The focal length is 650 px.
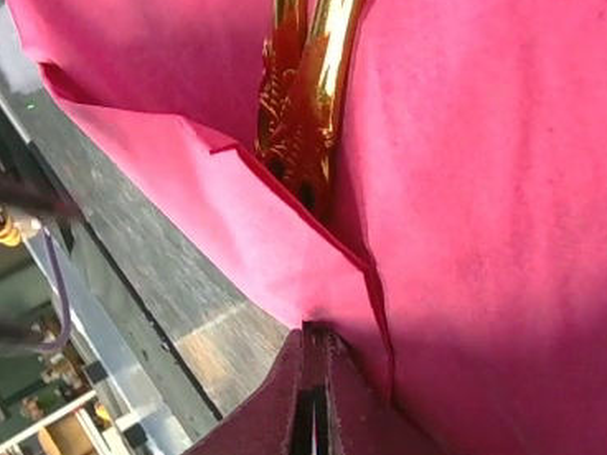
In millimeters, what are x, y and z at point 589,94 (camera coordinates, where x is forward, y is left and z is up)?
(60, -27, 13)

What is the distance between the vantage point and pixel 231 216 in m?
0.133

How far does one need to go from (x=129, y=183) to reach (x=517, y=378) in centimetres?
18.6

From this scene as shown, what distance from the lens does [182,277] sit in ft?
0.820

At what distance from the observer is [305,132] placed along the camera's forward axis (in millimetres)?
106

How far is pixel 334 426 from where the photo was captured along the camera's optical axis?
0.091 metres

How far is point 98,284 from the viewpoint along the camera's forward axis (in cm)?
45.3

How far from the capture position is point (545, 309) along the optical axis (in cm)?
8.1

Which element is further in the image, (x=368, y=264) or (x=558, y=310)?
(x=368, y=264)

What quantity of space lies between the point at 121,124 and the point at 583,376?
0.384ft

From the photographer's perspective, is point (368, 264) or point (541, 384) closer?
point (541, 384)

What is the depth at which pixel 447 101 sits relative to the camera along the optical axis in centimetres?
7.9

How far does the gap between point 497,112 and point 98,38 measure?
123mm

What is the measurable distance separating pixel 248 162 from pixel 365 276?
29 mm

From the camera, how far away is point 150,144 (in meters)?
0.147

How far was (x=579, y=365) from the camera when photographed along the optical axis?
0.264 feet

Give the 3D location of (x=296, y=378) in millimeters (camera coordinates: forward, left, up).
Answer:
(110, 1, -26)

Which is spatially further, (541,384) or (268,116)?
(268,116)

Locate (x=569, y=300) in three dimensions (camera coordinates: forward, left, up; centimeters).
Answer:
(7.6, -3.2, -0.9)

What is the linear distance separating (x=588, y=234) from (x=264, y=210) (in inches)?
2.56

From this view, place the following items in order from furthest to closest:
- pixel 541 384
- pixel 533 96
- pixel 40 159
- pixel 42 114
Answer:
pixel 40 159
pixel 42 114
pixel 541 384
pixel 533 96

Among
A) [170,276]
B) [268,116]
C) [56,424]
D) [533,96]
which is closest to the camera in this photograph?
[533,96]

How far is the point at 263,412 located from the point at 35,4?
140 millimetres
